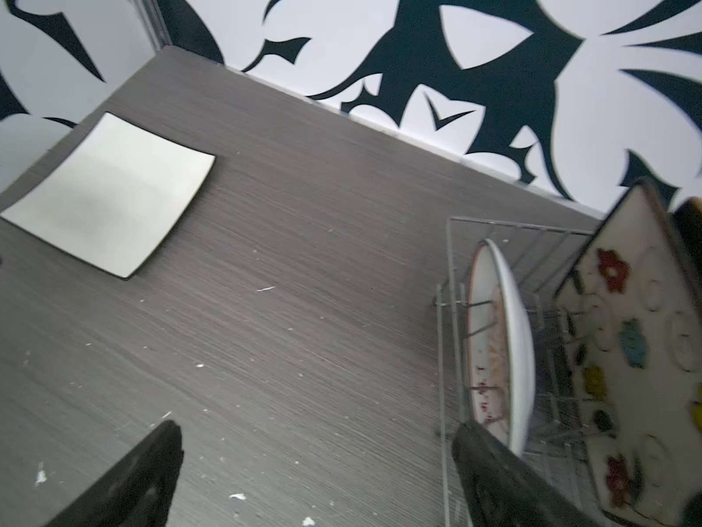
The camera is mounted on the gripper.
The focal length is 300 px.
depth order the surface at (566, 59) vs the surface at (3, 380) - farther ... surface at (566, 59)
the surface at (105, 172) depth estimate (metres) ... 0.41
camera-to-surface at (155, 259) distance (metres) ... 0.38
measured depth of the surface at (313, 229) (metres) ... 0.43
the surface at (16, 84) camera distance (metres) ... 0.41
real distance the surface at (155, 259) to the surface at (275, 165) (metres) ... 0.22
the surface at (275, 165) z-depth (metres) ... 0.47
